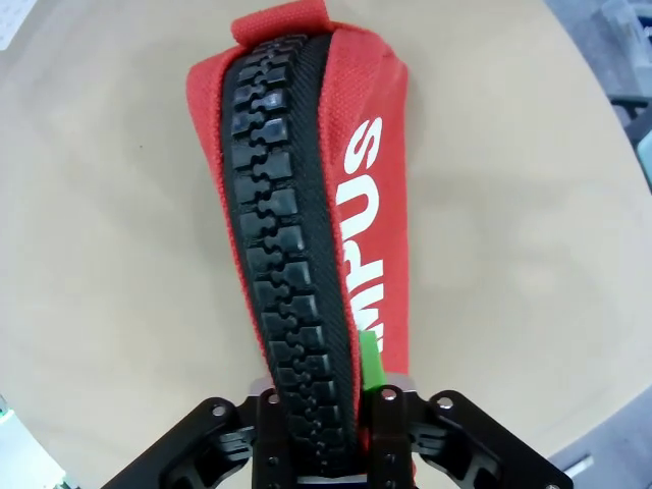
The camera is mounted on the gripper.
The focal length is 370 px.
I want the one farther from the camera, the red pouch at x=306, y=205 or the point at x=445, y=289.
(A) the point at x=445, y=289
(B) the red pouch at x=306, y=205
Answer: A
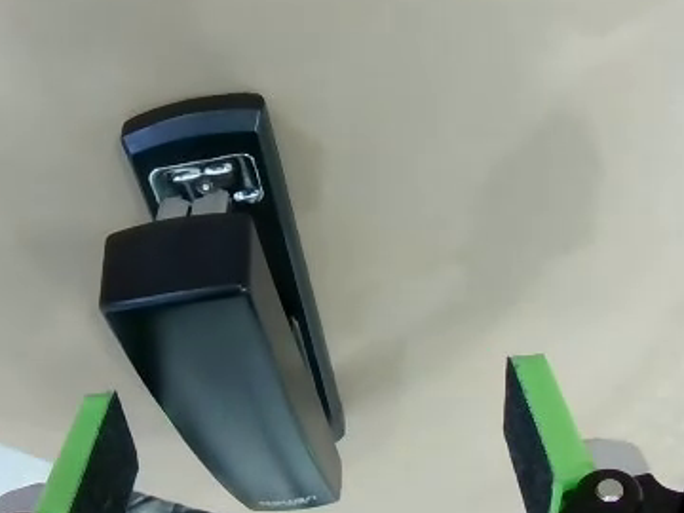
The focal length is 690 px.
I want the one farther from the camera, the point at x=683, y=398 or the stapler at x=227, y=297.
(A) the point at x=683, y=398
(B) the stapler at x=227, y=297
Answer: A
